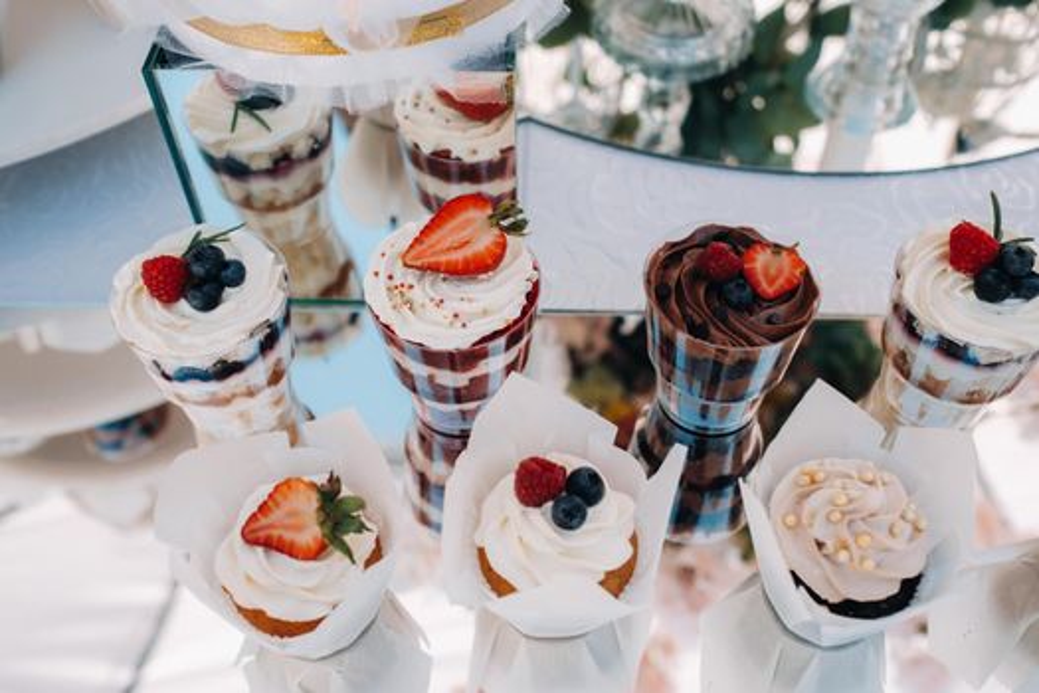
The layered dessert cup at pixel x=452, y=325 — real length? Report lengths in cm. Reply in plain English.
It measures roughly 11.8 cm.
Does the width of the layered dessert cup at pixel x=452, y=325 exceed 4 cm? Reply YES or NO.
YES
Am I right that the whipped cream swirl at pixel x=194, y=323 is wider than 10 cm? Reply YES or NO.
NO
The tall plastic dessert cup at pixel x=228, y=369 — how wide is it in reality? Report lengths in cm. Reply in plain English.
I'd estimate 6.8 cm.
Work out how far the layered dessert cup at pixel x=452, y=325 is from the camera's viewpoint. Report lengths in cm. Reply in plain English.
That's 62.0 cm.
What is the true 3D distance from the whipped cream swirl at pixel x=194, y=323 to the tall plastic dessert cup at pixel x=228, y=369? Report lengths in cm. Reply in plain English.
They're about 2.4 cm apart.
